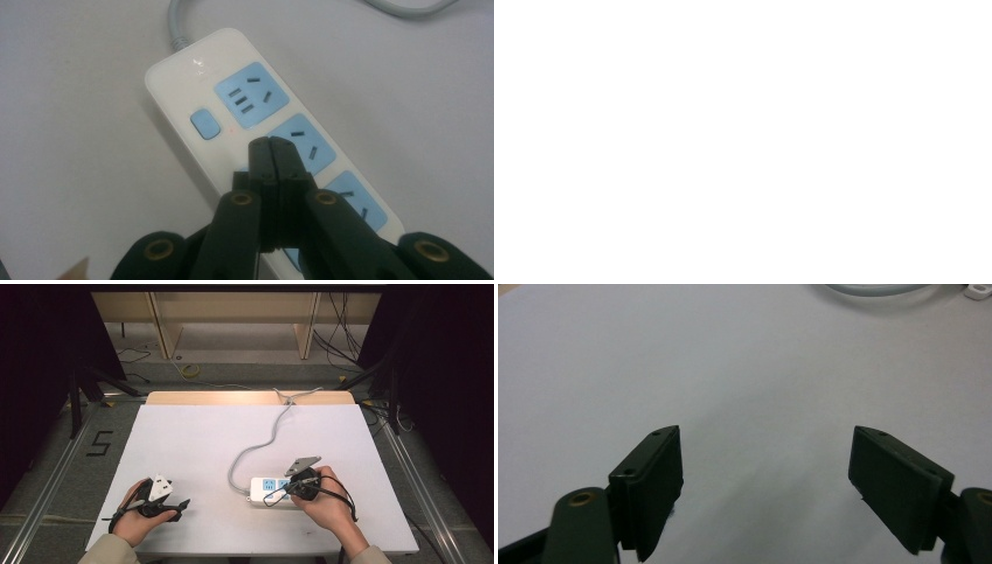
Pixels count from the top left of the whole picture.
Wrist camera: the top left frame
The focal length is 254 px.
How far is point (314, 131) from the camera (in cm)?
14.5
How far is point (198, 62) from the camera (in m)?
0.153
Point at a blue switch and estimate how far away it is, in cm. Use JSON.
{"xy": [205, 124], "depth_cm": 14.1}
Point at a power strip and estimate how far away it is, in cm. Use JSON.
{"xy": [236, 143], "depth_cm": 14.0}
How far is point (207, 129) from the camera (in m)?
0.141
